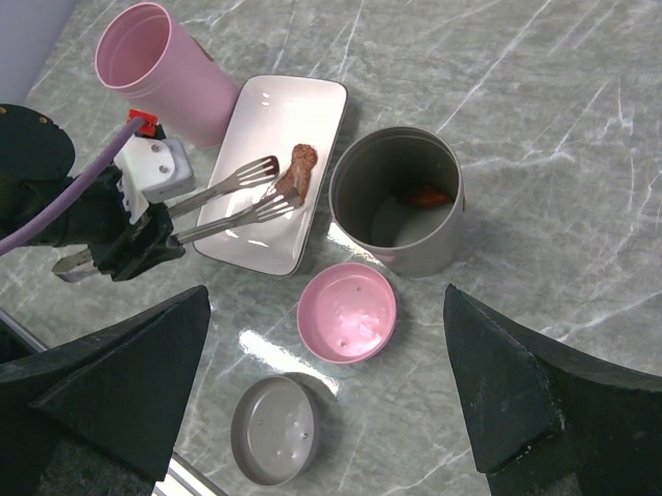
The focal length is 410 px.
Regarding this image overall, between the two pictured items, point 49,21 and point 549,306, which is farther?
point 49,21

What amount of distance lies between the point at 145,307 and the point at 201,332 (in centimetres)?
47.6

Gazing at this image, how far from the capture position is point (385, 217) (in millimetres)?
471

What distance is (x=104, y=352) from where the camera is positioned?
8.7cm

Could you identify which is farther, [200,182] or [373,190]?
[200,182]

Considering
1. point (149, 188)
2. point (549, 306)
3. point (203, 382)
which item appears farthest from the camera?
point (203, 382)

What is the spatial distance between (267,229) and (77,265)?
20.5cm

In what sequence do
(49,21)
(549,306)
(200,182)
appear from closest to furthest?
1. (549,306)
2. (200,182)
3. (49,21)

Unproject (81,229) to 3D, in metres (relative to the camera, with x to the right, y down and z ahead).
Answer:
(-0.207, -0.015, 0.341)

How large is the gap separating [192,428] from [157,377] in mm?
458

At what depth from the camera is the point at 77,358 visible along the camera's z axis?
83mm

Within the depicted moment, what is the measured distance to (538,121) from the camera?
44.5 cm

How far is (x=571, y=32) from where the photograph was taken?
45.2 centimetres

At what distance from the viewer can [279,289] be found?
0.506 m

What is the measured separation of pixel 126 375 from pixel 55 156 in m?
0.247

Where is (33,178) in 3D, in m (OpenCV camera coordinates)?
(-0.193, -0.045, 0.266)

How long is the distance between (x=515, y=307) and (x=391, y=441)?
0.625 feet

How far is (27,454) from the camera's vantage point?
0.217 feet

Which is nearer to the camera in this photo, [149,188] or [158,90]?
[149,188]

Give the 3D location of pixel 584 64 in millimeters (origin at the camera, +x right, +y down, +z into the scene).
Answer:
(280, -203, 442)

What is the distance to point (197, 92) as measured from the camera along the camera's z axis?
489 mm

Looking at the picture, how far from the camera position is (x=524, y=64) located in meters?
0.463

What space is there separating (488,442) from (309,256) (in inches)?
15.98
